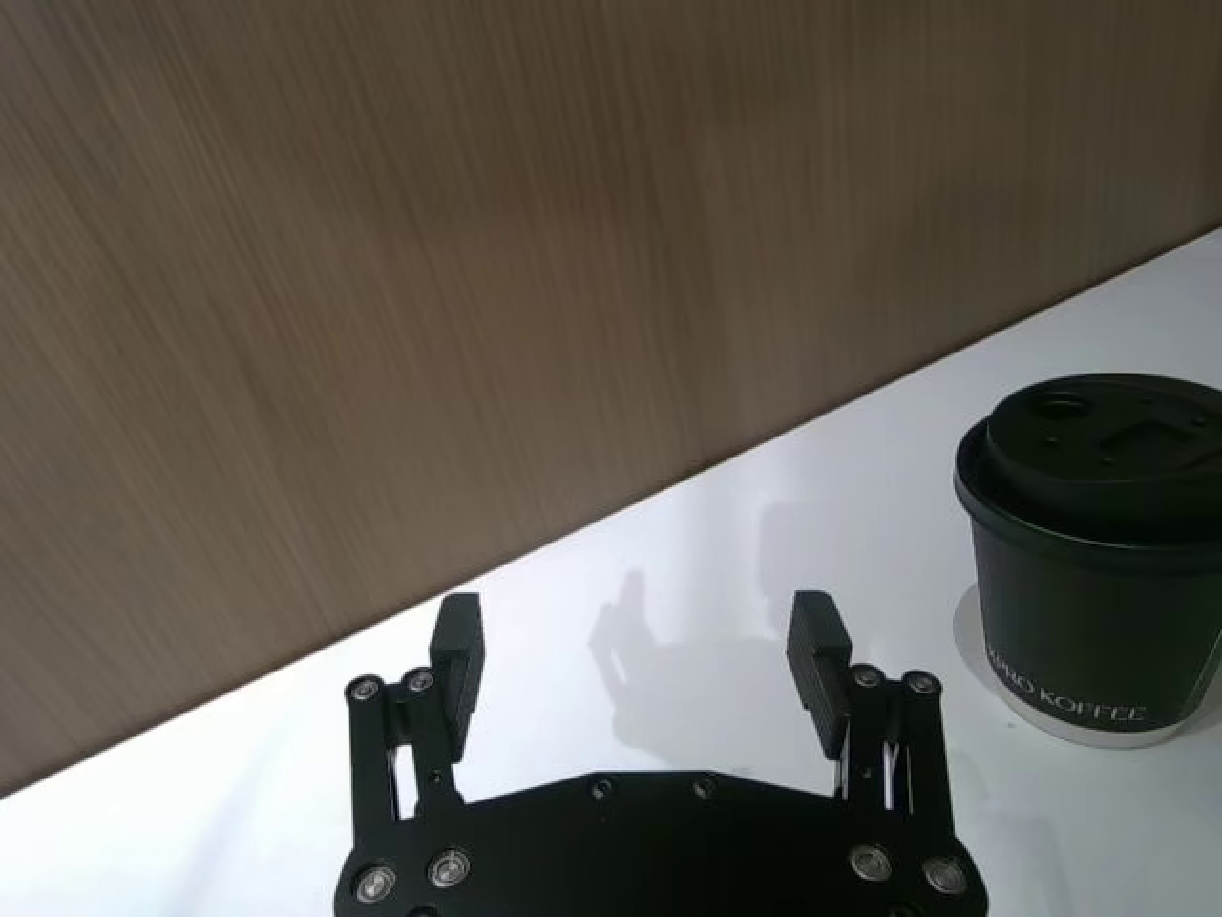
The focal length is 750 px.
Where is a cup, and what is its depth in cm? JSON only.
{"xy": [1098, 554], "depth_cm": 19.8}
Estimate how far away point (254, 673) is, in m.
0.377
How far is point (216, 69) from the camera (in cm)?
27.6
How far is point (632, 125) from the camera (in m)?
0.358
